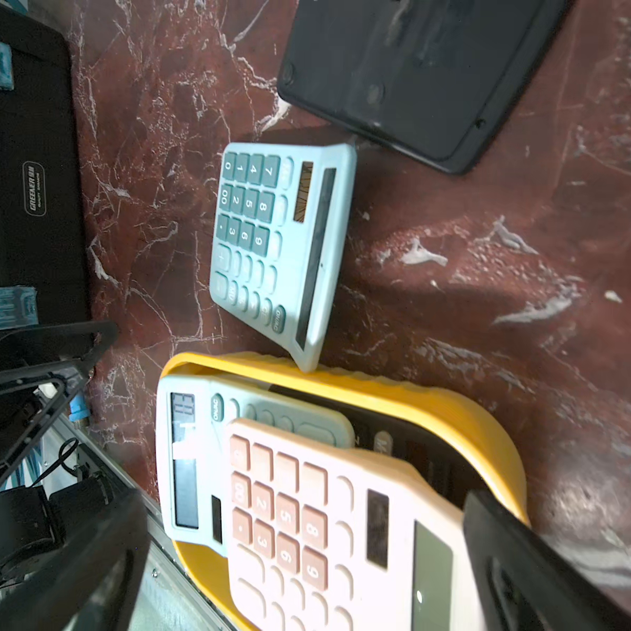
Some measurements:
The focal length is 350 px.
For the calculator at (285,189), what's the left/right correction for the gripper? (Unit: centimetres) Reply in plain English.
=> Measured left/right from the fingertips, the calculator at (285,189) sits 1.3 centimetres left.
What is the forward (approach-axis) distance from the jaw tips to the calculator at (285,189)? (Unit: centimetres) Reply in plain English.
=> Measured along the approach axis, the fingertips are short of the calculator at (285,189) by 17.2 centimetres.
